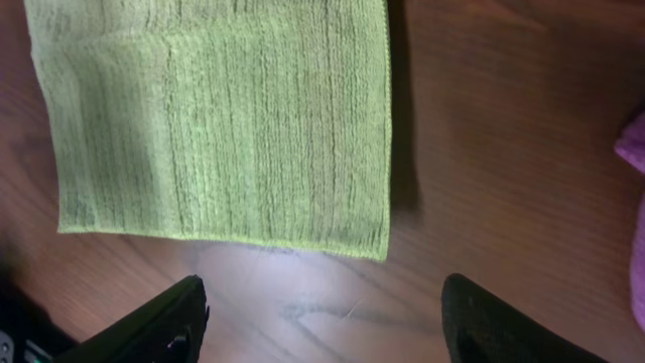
lateral and vertical gripper move to the purple cloth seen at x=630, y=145 - 149 mm to the right and 21 mm up
TCP to the purple cloth along tool axis - 78 mm
